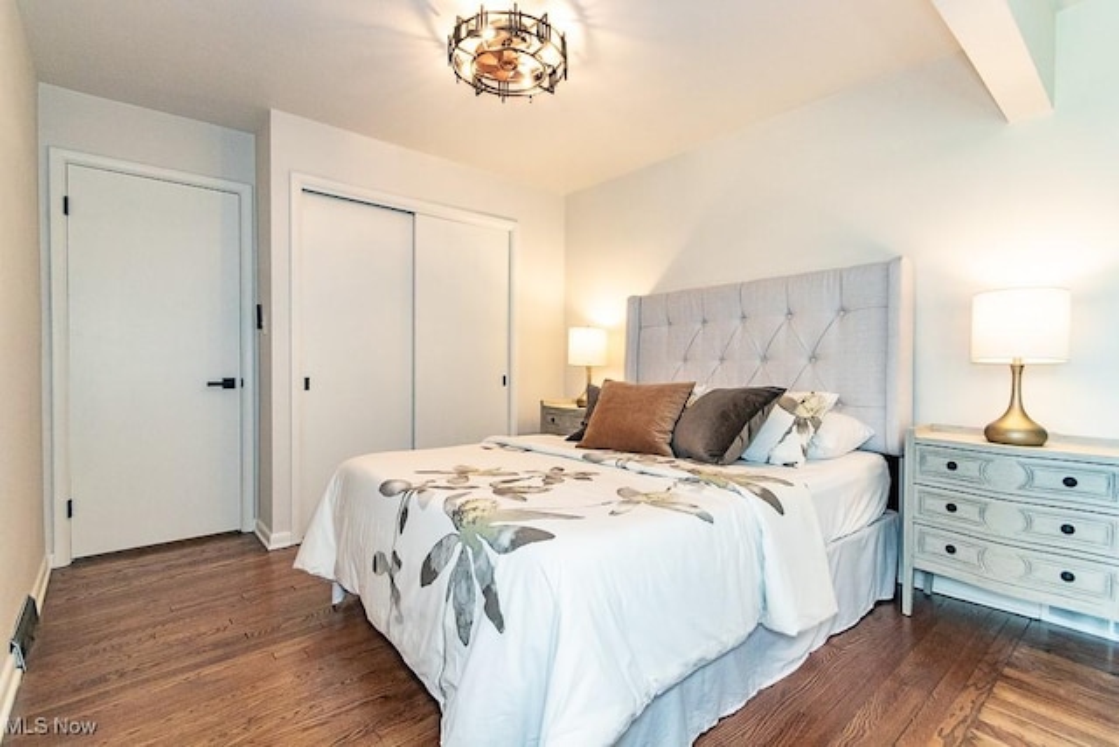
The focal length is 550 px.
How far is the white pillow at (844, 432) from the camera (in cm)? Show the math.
Opposite edges: (813, 436), (874, 435)
True size ~ 26.0 cm
Size in the image = sqrt((874 - 813)**2 + (436 - 435)**2) = 61 px
Depth = focal length * true size / size in the image = 550 * 26.0 / 61 = 234.4 cm
